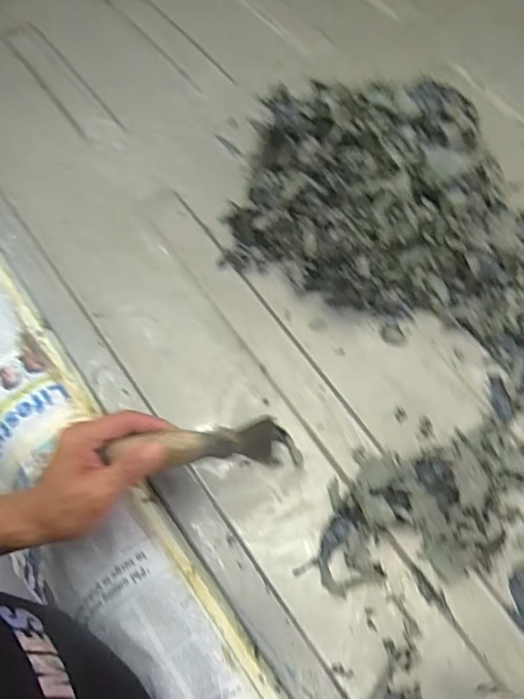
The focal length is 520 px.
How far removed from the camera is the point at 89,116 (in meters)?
0.72

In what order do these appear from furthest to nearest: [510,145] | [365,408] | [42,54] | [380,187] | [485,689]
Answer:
[42,54]
[510,145]
[380,187]
[365,408]
[485,689]

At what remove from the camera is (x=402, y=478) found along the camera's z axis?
41.6 cm

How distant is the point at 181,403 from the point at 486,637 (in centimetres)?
34.2

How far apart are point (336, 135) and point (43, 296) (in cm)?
34.6

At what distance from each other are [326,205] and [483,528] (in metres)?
0.36

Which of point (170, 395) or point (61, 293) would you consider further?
point (61, 293)

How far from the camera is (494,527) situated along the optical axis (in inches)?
16.17

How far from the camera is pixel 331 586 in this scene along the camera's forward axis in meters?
0.41

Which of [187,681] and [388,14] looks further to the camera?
[388,14]

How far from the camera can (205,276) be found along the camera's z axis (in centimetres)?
56.8

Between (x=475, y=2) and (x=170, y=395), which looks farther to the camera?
(x=475, y=2)

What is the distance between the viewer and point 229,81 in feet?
2.43

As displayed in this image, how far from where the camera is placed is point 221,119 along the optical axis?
68.6 cm

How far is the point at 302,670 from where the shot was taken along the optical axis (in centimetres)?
37.3

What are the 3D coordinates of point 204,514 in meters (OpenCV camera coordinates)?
(-0.049, 0.152, 0.447)

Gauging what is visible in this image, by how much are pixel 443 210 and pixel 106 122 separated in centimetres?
42.6

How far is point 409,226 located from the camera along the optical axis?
54.1 centimetres

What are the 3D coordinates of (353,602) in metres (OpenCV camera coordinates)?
(0.078, 0.216, 0.397)

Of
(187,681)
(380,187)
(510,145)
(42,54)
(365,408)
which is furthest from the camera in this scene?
(42,54)

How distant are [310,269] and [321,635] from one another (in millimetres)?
353

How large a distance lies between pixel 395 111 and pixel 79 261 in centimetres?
36.2

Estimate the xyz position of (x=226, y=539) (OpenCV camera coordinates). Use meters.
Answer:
(-0.030, 0.171, 0.434)
